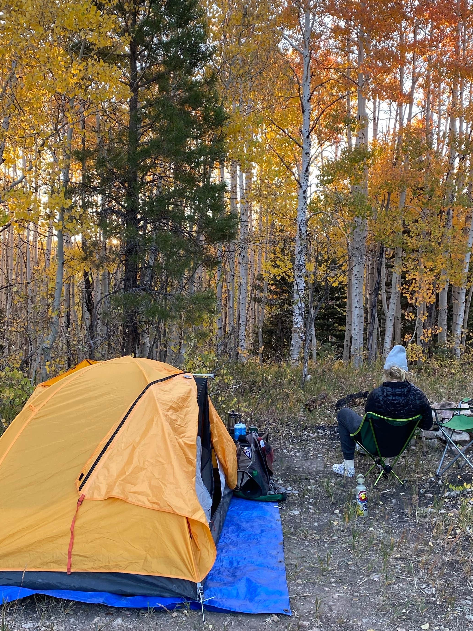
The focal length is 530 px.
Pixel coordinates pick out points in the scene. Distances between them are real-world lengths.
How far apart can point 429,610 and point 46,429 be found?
2.88 metres

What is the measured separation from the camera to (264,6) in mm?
10230

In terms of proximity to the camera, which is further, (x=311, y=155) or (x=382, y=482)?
(x=311, y=155)

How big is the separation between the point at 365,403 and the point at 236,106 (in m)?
6.66

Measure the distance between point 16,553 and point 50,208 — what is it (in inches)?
177

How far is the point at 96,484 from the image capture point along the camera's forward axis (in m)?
3.53

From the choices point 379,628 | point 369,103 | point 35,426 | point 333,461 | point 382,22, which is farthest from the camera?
point 369,103

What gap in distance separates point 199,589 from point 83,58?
7.61 metres

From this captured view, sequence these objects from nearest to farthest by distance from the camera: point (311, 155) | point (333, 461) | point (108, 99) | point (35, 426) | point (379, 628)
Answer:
point (379, 628), point (35, 426), point (333, 461), point (108, 99), point (311, 155)

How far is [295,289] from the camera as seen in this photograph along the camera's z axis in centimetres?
1033

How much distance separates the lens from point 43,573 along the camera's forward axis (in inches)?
137

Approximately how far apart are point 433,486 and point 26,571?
387 centimetres

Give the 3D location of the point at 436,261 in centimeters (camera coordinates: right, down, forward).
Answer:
(482, -132, 1256)

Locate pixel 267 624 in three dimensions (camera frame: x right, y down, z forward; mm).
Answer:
(192, 1867, 3279)

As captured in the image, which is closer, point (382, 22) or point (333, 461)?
point (333, 461)

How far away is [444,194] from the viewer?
42.9 feet

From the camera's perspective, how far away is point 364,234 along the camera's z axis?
1179cm

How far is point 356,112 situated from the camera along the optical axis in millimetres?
14368

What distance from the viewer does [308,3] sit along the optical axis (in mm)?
9859

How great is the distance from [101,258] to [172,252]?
139 centimetres

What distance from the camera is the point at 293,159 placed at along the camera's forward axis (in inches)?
432

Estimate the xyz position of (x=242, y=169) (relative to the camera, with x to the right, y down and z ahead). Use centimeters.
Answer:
(13, -298, 1061)

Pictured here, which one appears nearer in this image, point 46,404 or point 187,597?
point 187,597
